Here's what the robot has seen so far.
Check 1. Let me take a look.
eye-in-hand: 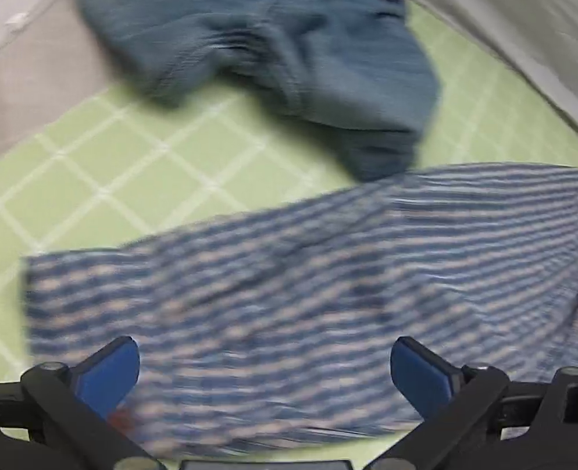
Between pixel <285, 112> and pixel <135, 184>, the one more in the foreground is pixel <135, 184>.
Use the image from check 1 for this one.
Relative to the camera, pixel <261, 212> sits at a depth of 231 mm.
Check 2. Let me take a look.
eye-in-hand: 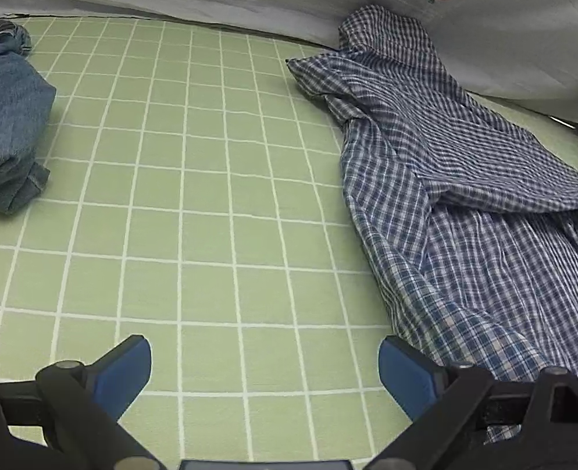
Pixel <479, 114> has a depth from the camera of 571 mm.
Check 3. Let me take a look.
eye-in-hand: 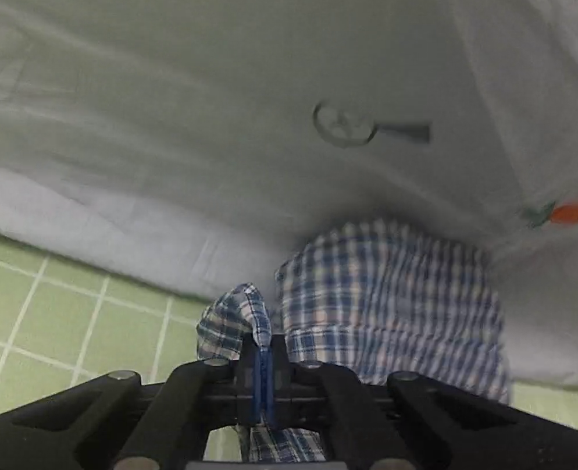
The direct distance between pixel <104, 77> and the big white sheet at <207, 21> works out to 58 mm.
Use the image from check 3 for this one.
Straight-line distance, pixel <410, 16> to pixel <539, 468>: 133 mm.
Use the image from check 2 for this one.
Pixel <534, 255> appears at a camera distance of 395 mm.
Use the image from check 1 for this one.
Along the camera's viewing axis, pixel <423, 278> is 237 mm out.
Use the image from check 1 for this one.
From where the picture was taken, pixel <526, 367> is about 233 mm away.
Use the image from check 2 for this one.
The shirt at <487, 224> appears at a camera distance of 389 mm.
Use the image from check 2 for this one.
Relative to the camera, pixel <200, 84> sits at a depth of 436 mm.
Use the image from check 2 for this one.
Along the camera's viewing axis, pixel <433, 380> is 100 mm out.
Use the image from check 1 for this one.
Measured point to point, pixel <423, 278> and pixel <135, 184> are 168 mm apart.
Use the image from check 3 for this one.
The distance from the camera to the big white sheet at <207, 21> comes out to 144 mm.
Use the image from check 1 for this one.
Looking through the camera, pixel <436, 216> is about 267 mm away.
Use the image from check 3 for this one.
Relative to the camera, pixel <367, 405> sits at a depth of 82 mm.
